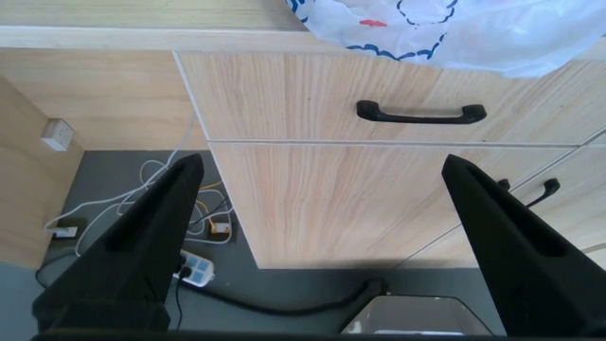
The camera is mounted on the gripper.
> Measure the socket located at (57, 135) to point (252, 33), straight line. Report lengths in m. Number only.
1.066
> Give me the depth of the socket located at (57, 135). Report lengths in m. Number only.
0.997
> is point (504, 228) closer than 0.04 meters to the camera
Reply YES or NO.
NO
